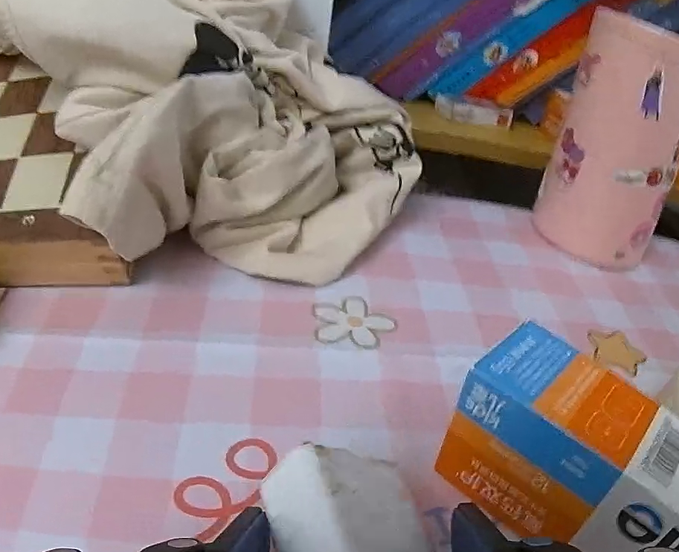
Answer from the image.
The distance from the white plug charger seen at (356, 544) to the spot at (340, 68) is 0.390 m.
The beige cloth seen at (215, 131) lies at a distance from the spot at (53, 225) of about 0.089 m.
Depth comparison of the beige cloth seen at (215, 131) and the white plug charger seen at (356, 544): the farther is the beige cloth.
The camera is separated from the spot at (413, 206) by 0.373 m.
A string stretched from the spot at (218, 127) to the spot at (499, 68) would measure 0.271 m.
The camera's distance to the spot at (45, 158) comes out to 0.245 m.
